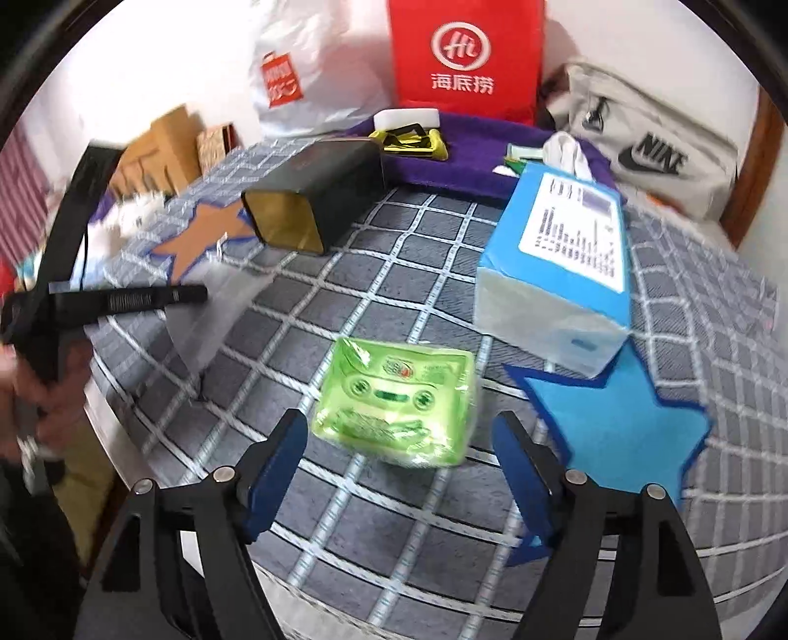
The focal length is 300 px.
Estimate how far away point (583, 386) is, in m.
0.157
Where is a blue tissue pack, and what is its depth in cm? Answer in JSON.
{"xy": [554, 265], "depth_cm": 13.9}
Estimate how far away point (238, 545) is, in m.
0.046
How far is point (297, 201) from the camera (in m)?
0.196
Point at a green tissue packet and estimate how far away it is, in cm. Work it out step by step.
Position in the image: (395, 403)
Edges: (321, 394), (475, 413)
Size in the image = √((475 − 321)² + (413 − 394)²) = 155 px
Physical size ≈ 7.3 cm
Depth = focal length × physical size / size in the image = 300 × 7.3 / 155 = 14.1 cm
